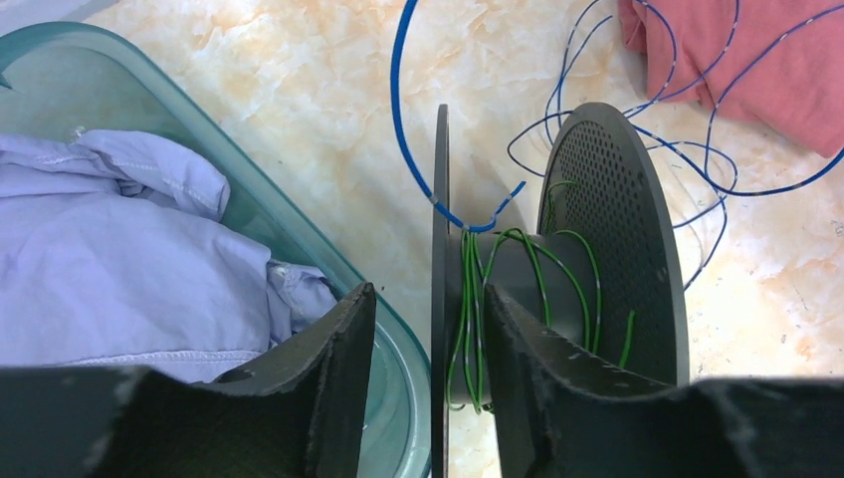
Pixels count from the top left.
Moving straight along its axis, the tool tip reaches the level of the pink cloth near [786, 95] after 6.3 inches.
To reach the pink cloth, the hand has to go right.
